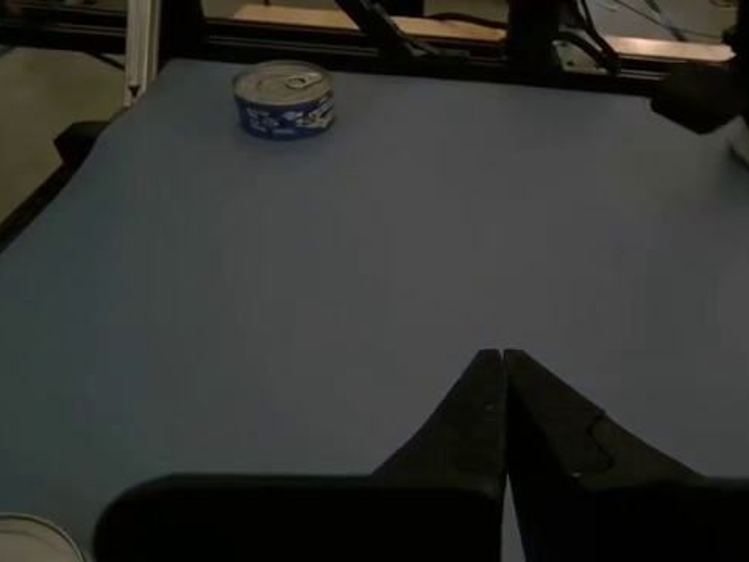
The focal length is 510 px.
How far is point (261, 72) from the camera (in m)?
0.448
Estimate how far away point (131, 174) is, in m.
0.381
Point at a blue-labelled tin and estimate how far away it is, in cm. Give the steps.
Location: (284, 100)
Edge pixels: (237, 104), (332, 95)
Size in pixels = √((332 − 237)² + (104 − 95)²) = 95 px
Real size ≈ 7.7 cm
Depth = focal length × real size / size in pixels = 510 × 7.7 / 95 = 41.3 cm
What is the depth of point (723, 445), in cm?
25.9
